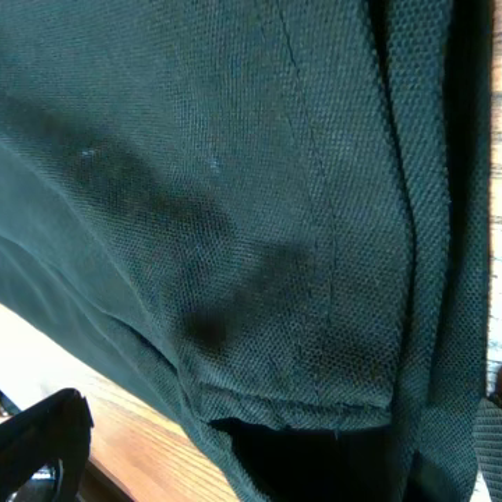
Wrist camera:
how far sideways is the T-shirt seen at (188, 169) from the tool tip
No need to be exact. left: 2 cm
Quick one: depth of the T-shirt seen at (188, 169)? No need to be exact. ~11 cm
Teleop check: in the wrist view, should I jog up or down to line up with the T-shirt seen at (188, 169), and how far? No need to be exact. up: 4 cm
